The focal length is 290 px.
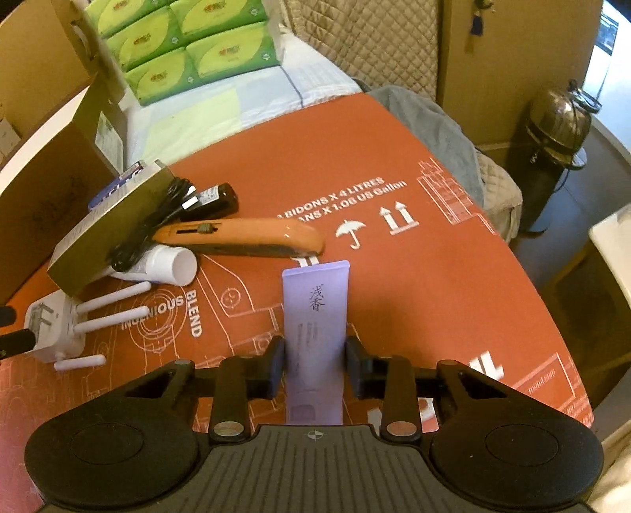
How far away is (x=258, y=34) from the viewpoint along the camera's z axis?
0.316m

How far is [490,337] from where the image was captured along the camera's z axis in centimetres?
15.6

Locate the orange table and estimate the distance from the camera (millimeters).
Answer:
(453, 276), 180 millimeters

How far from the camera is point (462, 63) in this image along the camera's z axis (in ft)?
1.988

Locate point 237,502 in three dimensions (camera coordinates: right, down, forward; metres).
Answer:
(-0.013, 0.038, 0.037)

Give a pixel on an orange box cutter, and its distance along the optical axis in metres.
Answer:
(244, 235), 0.185 metres

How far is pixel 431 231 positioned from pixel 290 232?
101 mm

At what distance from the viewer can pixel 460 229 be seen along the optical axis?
0.195 metres

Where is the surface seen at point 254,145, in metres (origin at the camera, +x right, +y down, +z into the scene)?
(-0.062, -0.131, 0.280)

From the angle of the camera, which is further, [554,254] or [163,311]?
[554,254]

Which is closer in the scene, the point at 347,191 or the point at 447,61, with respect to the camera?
the point at 347,191

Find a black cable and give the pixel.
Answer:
(146, 229)

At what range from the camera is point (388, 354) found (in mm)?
165

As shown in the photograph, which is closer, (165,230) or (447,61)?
(165,230)

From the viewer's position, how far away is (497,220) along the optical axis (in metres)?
0.634

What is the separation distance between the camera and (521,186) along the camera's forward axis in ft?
2.903

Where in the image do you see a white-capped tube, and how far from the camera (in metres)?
(165,264), 0.191 metres

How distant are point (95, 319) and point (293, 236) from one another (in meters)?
0.183

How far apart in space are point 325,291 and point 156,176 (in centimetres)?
17.2

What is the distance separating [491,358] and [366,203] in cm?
14.3

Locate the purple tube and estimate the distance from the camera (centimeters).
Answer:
(315, 312), 13.0 centimeters

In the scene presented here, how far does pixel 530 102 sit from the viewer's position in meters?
0.722
